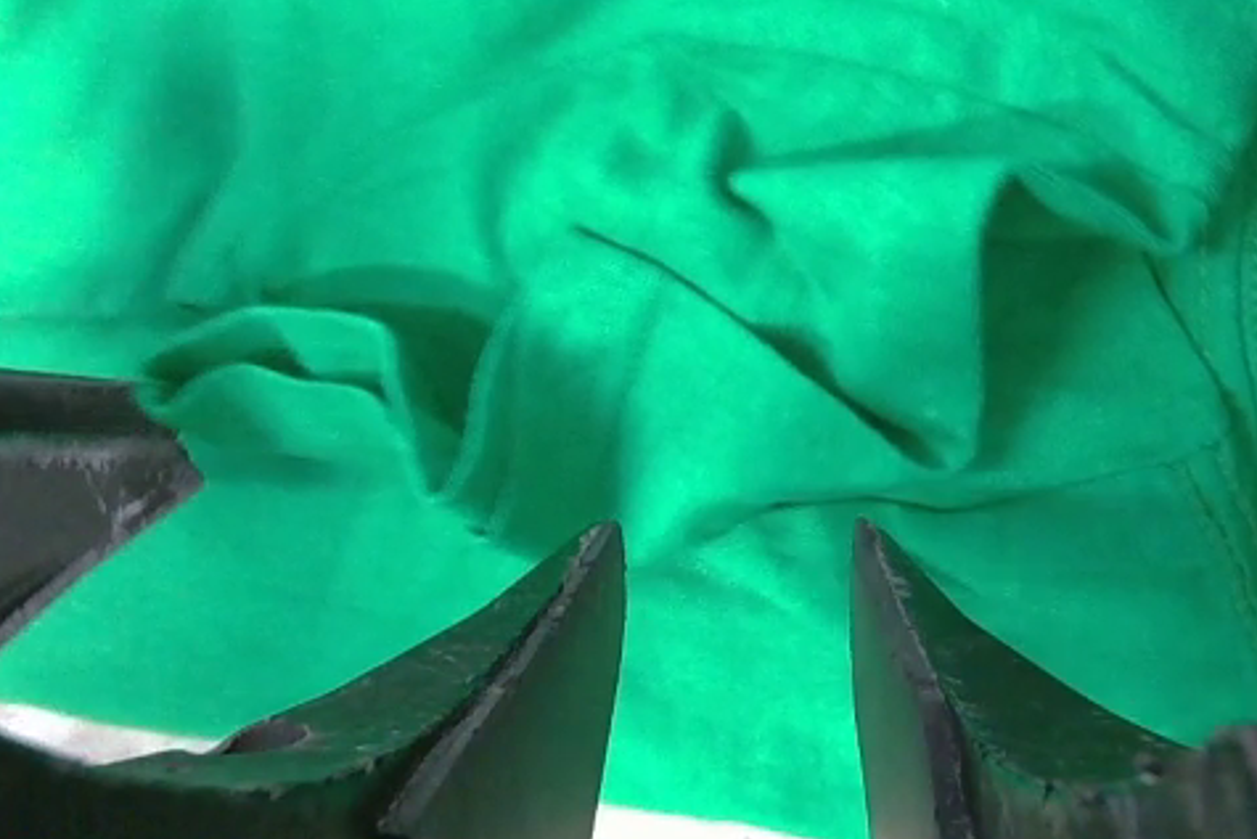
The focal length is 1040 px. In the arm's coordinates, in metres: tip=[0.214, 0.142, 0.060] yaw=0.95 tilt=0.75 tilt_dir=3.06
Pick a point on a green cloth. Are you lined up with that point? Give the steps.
Green cloth: at (734, 176)
Where the gripper would land if it went straight down: (808, 499)
Offset right in the picture ≈ -0.017 m
Offset up in the picture ≈ 0.051 m
Picture right, in the arm's axes = (cos(yaw), sin(yaw)) = (cos(0.95), sin(0.95)) = (0.582, 0.813)
Picture up, in the arm's axes = (-sin(yaw), cos(yaw)) = (-0.813, 0.582)
Move = offset right × picture right + offset up × picture up = -0.017 × (0.582, 0.813) + 0.051 × (-0.813, 0.582) = (-0.051, 0.016) m
Goal = tip + move = (0.214, 0.142) + (-0.051, 0.016) = (0.163, 0.158) m
Distance to move = √((-0.051)² + 0.016²) = 0.053 m
Lined up (within 0.02 m)? 0.053 ≥ 0.02, so no
